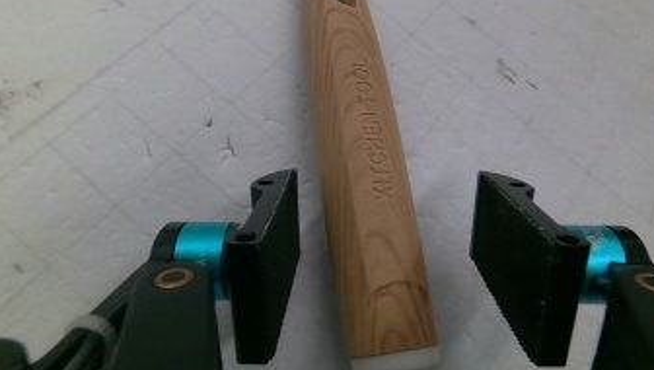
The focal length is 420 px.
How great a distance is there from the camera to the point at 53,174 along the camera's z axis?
0.11m

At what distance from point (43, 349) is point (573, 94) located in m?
0.17

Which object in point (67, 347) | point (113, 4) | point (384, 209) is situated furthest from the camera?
point (113, 4)

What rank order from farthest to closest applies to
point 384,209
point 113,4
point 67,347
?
1. point 113,4
2. point 384,209
3. point 67,347

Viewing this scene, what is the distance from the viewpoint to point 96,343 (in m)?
0.06

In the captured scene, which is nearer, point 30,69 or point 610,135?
point 30,69

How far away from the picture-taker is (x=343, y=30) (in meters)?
0.11

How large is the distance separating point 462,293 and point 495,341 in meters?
0.01

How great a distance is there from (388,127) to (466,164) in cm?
3.4

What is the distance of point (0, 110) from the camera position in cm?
11.0

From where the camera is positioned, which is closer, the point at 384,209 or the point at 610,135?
the point at 384,209

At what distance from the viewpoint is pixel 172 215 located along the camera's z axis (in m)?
0.11

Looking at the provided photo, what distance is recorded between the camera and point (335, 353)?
10.3 centimetres

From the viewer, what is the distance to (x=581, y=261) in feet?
0.21

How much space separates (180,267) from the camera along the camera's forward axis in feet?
0.23

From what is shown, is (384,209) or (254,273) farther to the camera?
(384,209)

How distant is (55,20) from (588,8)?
0.18m

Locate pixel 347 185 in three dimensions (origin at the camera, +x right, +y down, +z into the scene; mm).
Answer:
(5, 0, 98)

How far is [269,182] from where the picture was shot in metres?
0.09

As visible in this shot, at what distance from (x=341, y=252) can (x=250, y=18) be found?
0.08 m

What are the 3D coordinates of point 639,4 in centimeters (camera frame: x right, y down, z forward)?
(12.1, -7.0, 15.7)

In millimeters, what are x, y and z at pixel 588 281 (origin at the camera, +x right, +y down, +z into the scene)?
(45, 17, 71)

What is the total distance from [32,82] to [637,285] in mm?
141
